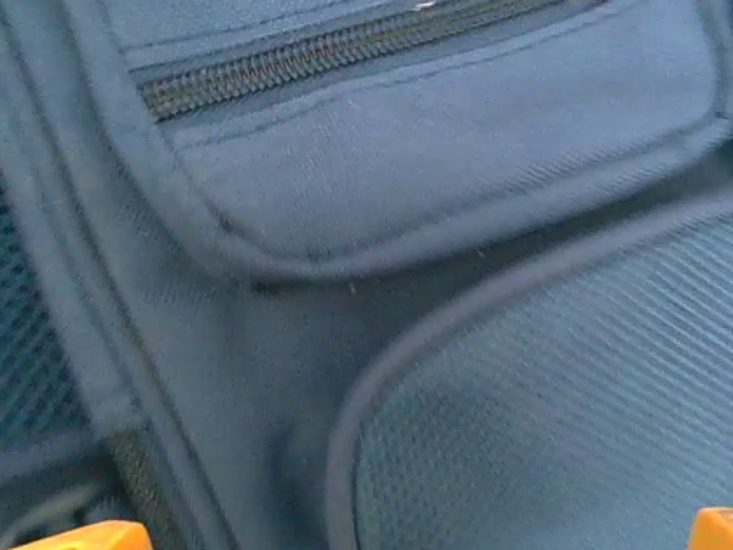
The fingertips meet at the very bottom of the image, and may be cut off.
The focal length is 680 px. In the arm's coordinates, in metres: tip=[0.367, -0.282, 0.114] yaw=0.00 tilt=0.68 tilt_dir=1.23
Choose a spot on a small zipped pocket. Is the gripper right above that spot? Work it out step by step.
Small zipped pocket: at (433, 109)
Spot straight below the gripper: (389, 527)
Offset right in the picture ≈ 0.007 m
Offset up in the picture ≈ 0.071 m
Picture right, in the arm's axes = (cos(yaw), sin(yaw)) = (cos(0.00), sin(0.00)) = (1.000, 0.000)
Picture up, in the arm's axes = (-sin(yaw), cos(yaw)) = (0.000, 1.000)
Move = offset right * picture right + offset up * picture up = 0.007 * (1.000, 0.000) + 0.071 * (0.000, 1.000) = (0.007, 0.071) m
Target = tip + move = (0.367, -0.282) + (0.007, 0.071) = (0.374, -0.211) m
Length of the move = sqrt(0.007^2 + 0.071^2) = 0.071 m
Lined up (within 0.02 m)? 0.071 >= 0.02, so no
